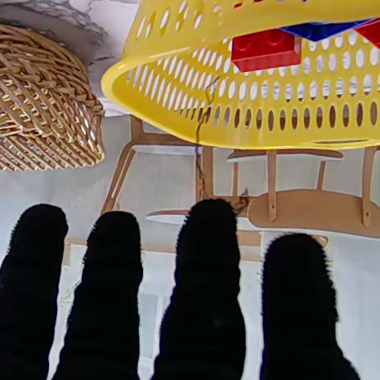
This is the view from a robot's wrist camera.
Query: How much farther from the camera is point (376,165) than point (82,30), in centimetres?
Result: 40.6 centimeters.
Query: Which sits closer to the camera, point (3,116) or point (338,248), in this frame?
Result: Point (3,116).
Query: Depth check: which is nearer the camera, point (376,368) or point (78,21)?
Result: Point (78,21).
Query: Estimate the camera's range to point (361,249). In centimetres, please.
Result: 66.5 centimeters.
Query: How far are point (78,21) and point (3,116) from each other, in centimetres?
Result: 7.9 centimeters.
